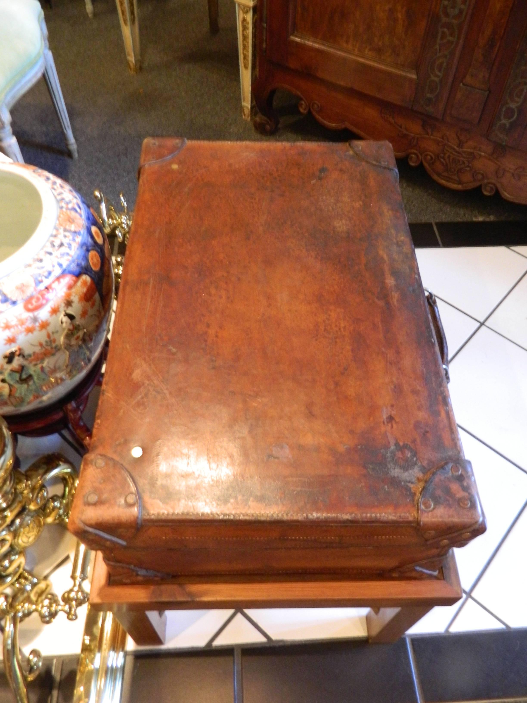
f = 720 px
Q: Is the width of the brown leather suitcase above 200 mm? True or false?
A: True
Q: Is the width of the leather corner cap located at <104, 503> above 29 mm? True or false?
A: True
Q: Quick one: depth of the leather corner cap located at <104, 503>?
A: Roughly 751 mm
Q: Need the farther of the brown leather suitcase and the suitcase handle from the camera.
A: The suitcase handle
